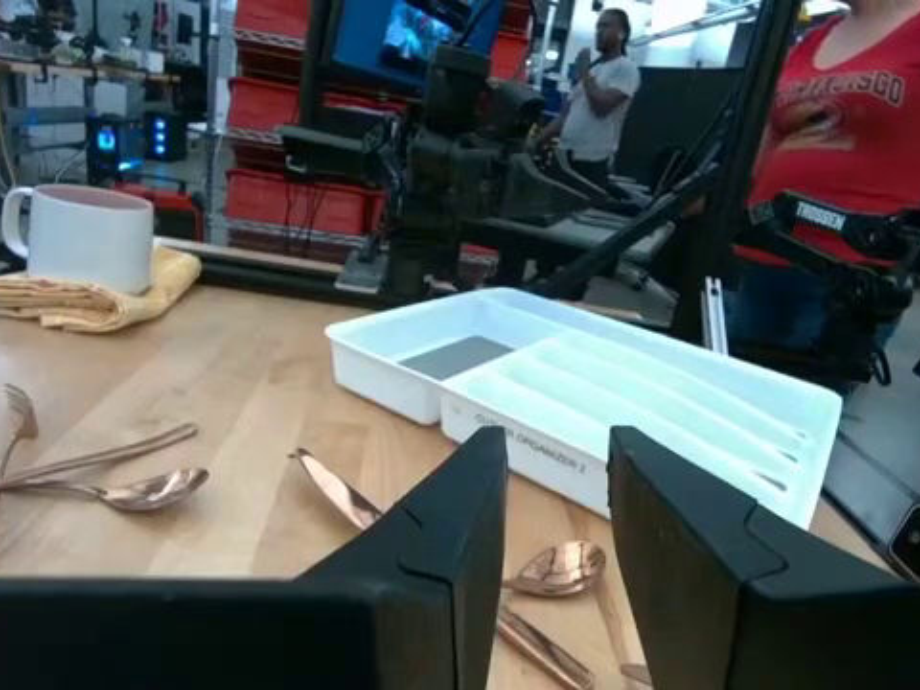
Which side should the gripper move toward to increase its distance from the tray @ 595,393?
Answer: left
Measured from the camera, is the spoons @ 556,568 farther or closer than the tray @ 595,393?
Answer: closer
